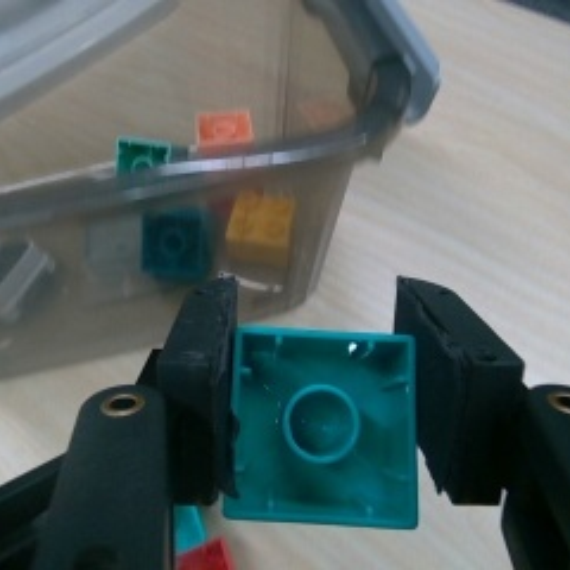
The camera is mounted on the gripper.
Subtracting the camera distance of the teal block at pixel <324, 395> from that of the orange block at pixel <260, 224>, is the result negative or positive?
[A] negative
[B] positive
B
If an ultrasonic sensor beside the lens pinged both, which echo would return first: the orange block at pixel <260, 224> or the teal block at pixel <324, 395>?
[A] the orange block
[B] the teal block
B
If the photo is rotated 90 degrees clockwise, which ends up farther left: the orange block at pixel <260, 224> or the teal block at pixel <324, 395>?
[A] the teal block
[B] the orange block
A
